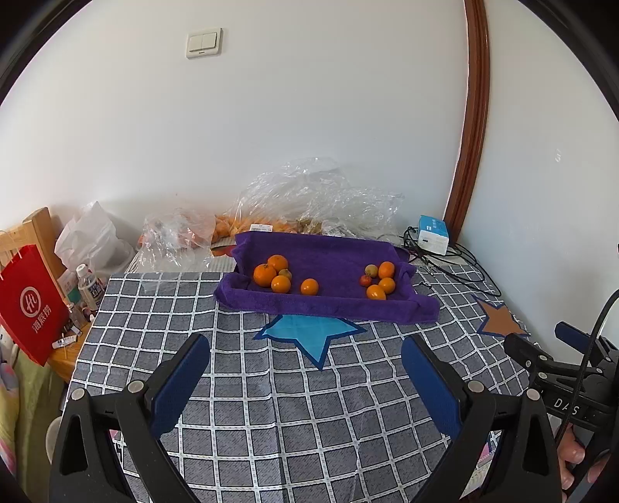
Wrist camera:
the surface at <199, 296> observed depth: 15.5 in
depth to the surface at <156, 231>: 17.6 in
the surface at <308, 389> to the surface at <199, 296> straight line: 9.8 in
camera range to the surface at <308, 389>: 10.9 in
